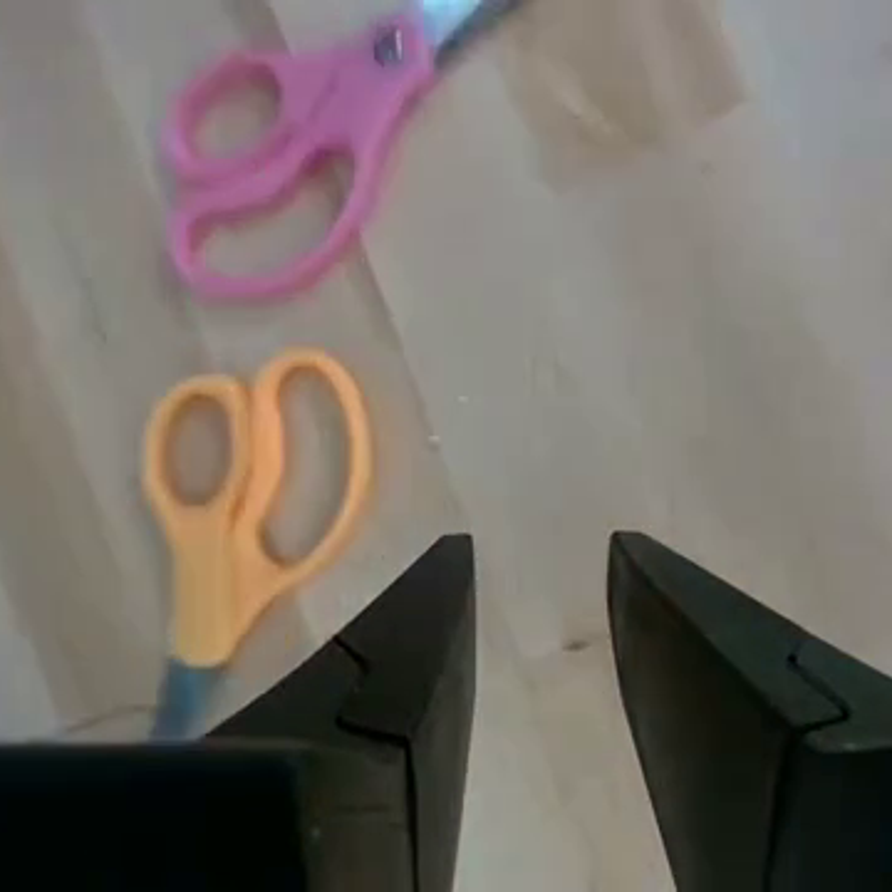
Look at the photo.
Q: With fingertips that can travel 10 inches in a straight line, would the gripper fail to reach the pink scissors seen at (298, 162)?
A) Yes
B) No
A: B
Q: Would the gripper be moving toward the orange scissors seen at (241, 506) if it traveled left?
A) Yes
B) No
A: A
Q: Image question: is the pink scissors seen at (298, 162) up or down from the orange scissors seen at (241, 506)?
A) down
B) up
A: B
